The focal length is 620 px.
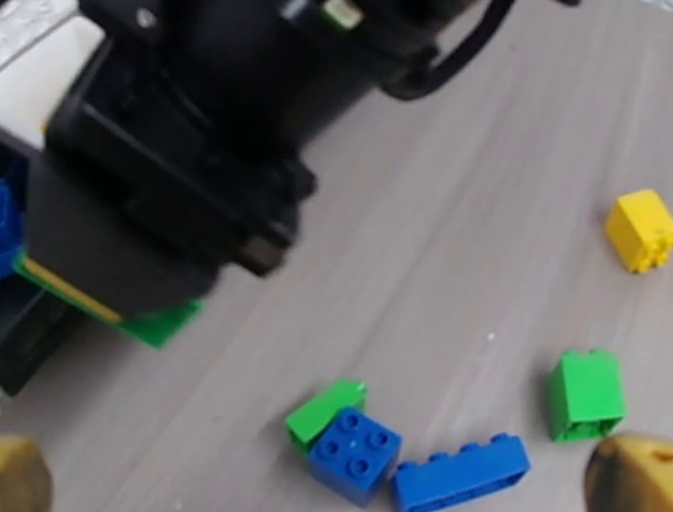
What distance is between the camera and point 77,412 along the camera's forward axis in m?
0.325

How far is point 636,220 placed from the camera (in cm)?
35.4

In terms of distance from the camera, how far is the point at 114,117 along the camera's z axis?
0.122m

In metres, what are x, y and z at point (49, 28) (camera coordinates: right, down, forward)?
(-0.325, -0.250, 0.608)

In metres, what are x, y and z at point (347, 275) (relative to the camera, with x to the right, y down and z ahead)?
(0.007, 0.012, 0.379)

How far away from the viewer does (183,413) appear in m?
0.326

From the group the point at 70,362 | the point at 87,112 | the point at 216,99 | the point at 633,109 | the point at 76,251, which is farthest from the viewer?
the point at 633,109

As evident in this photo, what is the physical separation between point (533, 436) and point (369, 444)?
0.098 meters

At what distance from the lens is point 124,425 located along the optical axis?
0.322 metres

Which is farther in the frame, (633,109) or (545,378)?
(633,109)

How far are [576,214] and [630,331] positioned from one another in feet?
0.310

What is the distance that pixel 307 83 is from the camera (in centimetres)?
13.5

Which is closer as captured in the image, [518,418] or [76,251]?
[76,251]

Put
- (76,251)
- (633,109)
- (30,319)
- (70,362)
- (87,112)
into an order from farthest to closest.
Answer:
(633,109)
(70,362)
(30,319)
(76,251)
(87,112)

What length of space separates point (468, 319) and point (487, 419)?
6.4 cm

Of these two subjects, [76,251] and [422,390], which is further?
[422,390]

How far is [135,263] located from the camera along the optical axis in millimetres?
164

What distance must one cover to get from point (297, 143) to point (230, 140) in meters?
0.017

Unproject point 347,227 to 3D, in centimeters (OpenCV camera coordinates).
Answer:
(0.7, -1.8, 40.1)

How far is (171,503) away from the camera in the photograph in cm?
29.5

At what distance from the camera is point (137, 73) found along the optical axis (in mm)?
132

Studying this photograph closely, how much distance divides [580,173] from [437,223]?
120 millimetres

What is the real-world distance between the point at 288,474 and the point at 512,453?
0.114 m
